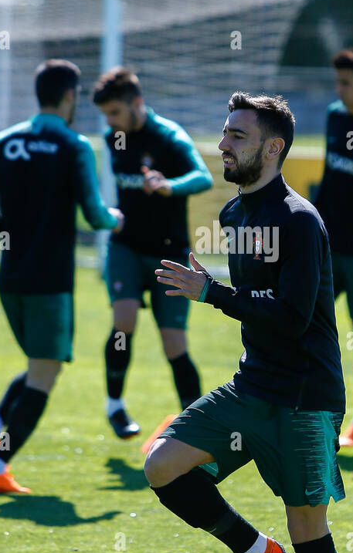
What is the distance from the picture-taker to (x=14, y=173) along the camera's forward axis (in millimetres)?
6765

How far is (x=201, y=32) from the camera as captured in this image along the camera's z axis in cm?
1649

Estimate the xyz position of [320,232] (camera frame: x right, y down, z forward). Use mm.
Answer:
(433, -132, 4255)

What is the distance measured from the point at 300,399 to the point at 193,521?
1.85 feet

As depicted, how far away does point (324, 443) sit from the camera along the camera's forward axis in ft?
14.2

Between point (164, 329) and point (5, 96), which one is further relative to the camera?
point (5, 96)

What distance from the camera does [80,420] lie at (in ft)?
27.3

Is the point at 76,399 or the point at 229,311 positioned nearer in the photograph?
the point at 229,311

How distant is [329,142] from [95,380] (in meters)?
2.67

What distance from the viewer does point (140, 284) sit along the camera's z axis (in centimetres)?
769

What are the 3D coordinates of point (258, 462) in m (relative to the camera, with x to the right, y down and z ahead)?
(0.25, 0.58, 4.41)

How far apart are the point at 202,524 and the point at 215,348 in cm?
625

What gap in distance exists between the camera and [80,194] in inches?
265

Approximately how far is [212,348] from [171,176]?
3328 millimetres

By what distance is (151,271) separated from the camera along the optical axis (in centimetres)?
763

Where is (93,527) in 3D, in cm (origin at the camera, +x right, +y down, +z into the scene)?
(-36, 108, 616)

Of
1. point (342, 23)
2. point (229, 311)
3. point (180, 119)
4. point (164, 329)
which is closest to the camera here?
point (229, 311)

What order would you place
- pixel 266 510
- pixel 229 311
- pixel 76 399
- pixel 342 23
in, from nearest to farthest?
pixel 229 311 → pixel 266 510 → pixel 76 399 → pixel 342 23

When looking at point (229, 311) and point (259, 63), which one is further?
point (259, 63)

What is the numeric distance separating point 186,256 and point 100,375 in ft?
7.59

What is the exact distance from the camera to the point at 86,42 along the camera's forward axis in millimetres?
17470

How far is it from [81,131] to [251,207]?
1206 cm

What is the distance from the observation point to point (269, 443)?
4.35m
